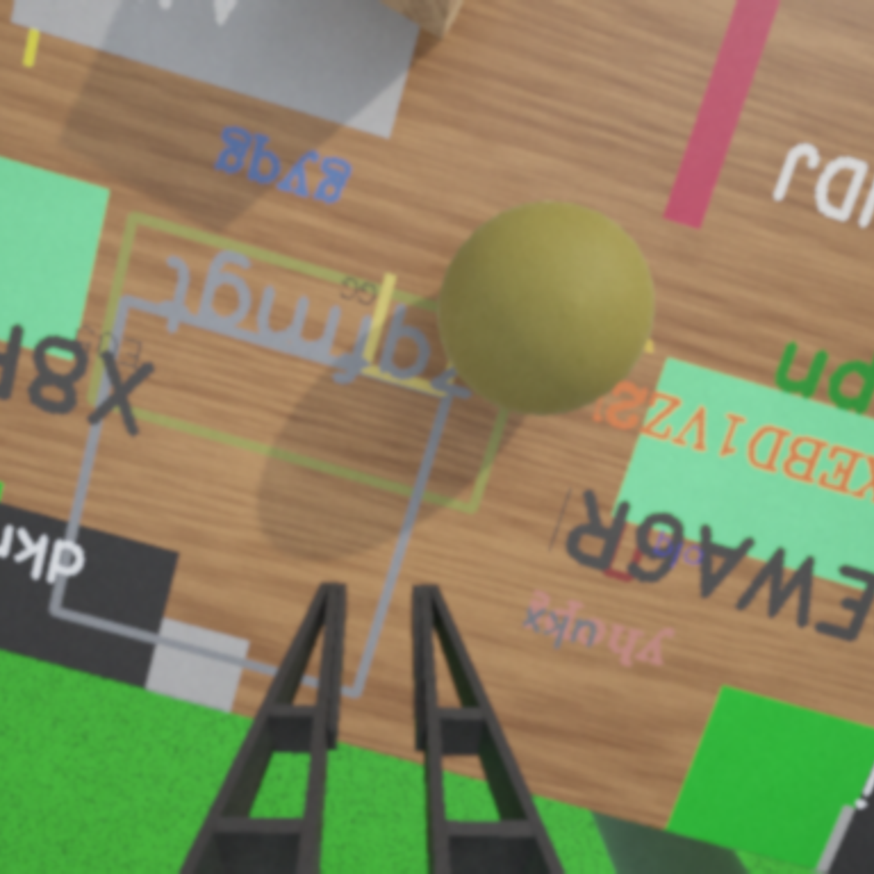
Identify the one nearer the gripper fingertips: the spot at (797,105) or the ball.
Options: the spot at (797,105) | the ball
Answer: the ball
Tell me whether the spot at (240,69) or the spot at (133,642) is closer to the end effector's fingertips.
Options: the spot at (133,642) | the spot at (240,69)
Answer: the spot at (133,642)
